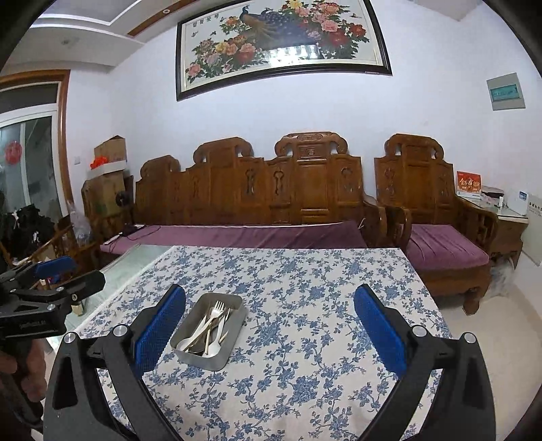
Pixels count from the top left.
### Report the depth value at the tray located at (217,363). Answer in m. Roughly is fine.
About 0.35 m

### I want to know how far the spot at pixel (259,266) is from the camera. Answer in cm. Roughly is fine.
About 76 cm

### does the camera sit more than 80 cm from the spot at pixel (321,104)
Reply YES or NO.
YES

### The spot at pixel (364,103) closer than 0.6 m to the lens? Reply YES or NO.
NO

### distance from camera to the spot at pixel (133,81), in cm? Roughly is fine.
About 152 cm

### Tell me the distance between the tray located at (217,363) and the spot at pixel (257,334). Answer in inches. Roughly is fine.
About 5 in

